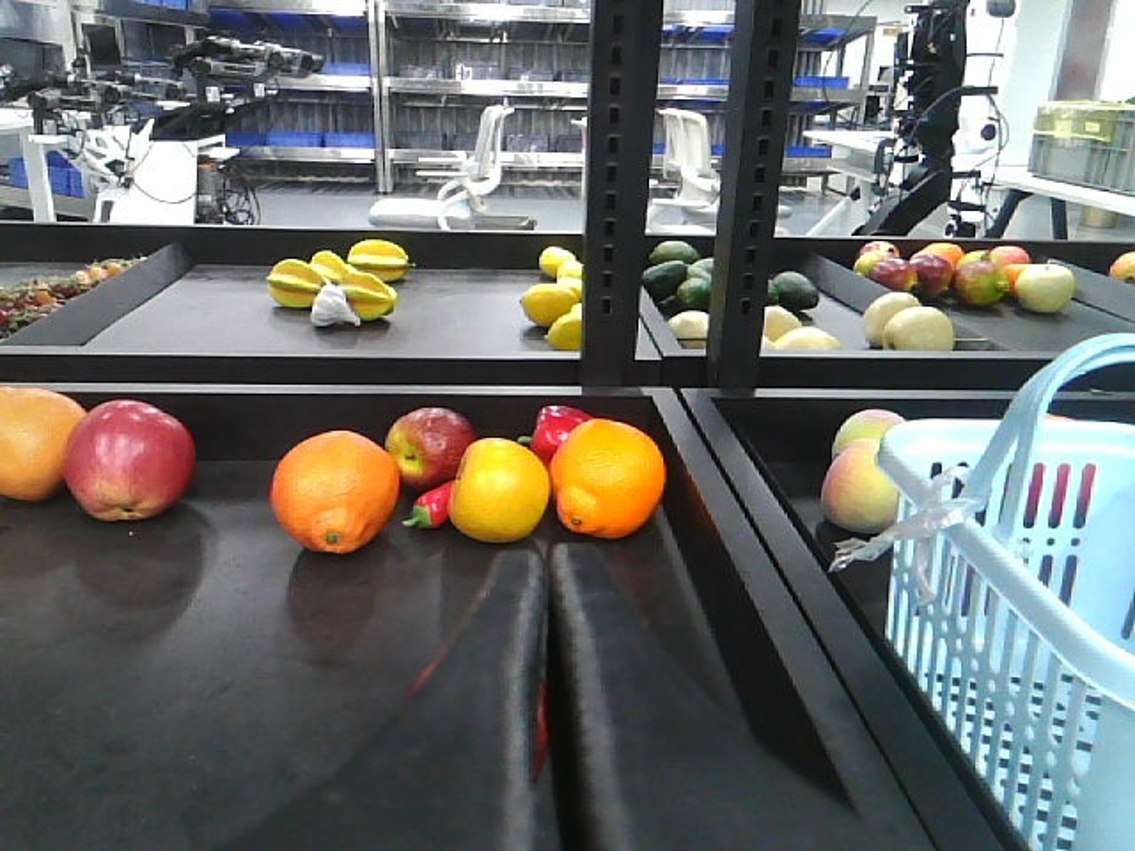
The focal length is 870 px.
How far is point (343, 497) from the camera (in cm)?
64.3
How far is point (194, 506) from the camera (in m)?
0.742
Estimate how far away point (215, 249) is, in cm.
155.1
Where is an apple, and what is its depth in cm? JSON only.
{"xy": [132, 452], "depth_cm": 68.3}
